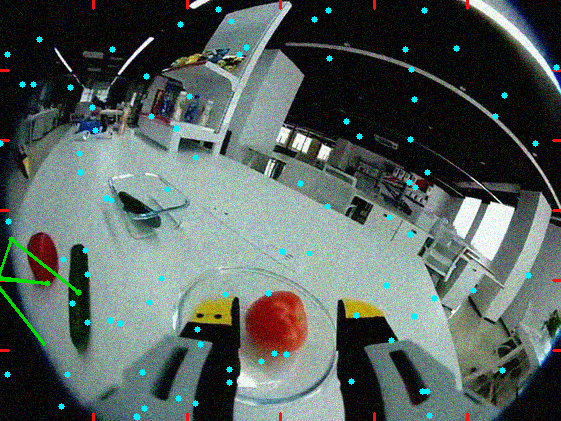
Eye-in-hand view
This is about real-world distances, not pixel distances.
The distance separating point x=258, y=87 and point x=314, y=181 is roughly 2.42 meters.
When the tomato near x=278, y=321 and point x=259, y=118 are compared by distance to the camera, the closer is the tomato near x=278, y=321.
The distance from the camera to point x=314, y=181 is 1.08 meters.
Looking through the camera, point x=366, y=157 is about 5.54 meters away.
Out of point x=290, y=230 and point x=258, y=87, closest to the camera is point x=290, y=230.
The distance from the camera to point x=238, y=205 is 0.58 meters.
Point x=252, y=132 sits 2.92 meters from the camera.
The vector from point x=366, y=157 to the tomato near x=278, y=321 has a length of 6.22 meters.
